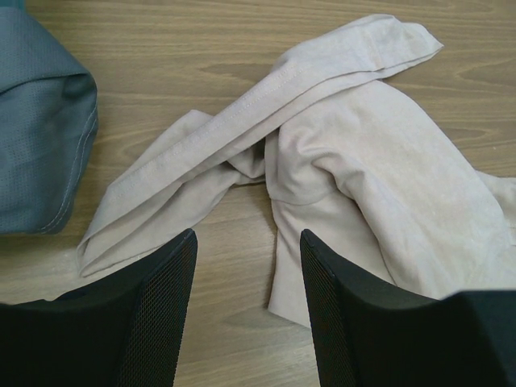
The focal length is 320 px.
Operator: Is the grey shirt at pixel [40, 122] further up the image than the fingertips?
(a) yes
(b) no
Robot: a
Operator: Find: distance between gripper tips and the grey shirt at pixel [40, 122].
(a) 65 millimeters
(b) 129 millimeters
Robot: b
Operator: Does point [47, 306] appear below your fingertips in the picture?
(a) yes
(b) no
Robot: a
